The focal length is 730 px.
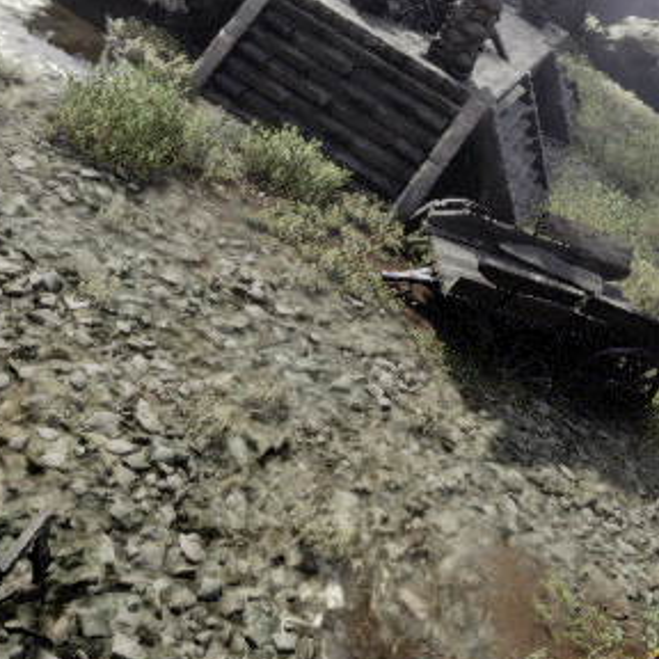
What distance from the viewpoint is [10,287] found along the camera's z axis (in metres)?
5.91

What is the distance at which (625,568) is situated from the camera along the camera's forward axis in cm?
701

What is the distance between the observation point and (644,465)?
865cm

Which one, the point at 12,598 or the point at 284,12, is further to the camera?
the point at 284,12

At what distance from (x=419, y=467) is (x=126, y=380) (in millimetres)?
2763

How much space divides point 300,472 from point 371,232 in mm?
4669

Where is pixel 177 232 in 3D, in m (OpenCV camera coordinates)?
(-1.67, -1.04, 7.81)

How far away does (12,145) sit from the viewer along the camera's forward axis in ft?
24.9

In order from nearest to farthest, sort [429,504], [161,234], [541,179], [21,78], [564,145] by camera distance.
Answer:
[429,504]
[161,234]
[21,78]
[541,179]
[564,145]

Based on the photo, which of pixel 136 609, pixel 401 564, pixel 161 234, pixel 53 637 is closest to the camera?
pixel 53 637

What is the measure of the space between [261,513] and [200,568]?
0.75 m

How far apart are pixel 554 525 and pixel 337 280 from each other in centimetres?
350

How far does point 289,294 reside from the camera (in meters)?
7.92

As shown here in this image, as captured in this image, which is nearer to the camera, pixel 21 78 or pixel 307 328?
pixel 307 328

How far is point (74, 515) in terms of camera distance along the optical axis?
4695 millimetres

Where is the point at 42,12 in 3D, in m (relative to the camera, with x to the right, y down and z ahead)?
(-4.26, -4.65, 10.51)

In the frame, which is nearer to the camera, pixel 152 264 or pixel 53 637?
pixel 53 637

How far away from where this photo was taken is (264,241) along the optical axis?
8.50 m

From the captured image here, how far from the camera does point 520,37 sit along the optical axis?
17.6 m

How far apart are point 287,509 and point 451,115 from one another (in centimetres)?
744

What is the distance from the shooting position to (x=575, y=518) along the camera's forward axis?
7.29 meters

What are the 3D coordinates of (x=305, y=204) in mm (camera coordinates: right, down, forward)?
(-351, -1581, 9411)

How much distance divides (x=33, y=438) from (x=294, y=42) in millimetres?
8254
